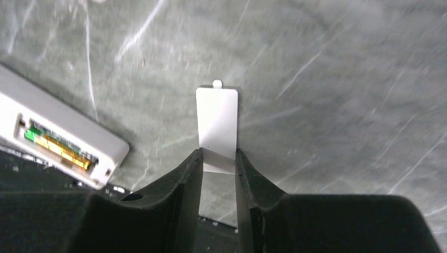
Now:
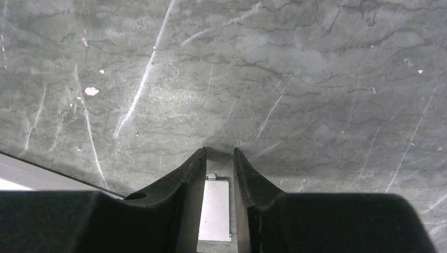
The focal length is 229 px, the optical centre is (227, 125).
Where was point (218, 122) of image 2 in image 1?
[239, 68]
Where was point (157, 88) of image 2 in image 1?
[179, 10]
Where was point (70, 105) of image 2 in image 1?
[69, 9]
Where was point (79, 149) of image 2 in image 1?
[72, 67]
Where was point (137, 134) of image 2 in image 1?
[143, 63]
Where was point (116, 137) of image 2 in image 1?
[117, 61]
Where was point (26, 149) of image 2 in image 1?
[8, 53]
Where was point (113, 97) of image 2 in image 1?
[123, 10]
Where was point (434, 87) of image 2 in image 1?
out of view
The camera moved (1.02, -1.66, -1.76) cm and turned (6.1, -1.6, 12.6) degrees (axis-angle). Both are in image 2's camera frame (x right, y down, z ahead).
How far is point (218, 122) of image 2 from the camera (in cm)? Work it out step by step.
Same point in image 1: (239, 68)
Lens distortion: small
Without the rotation = (239, 68) rotated by (-6.1, 1.6, -12.6) degrees = (235, 91)
Disparity in y = 91 - 122 = -31 px
Pixels from centre = 91 - 125 = -34 px
Depth = (focal length × move down - pixels from centre × move ahead) / disparity = (229 × (-1.66) - (-34) × (-1.76)) / (-31) = (-380.14 - 59.84) / (-31) = -439.98 / (-31) = 14.2 cm
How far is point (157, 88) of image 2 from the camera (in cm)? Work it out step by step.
Same point in image 1: (179, 10)
Lens distortion: small
Without the rotation = (179, 10) rotated by (-6.1, 1.6, -12.6) degrees = (167, 51)
Disparity in y = 51 - 88 = -37 px
Pixels from centre = 51 - 125 = -74 px
Depth = (focal length × move down - pixels from centre × move ahead) / disparity = (229 × (-1.66) - (-74) × (-1.76)) / (-37) = (-380.14 - 130.24) / (-37) = -510.38 / (-37) = 13.8 cm
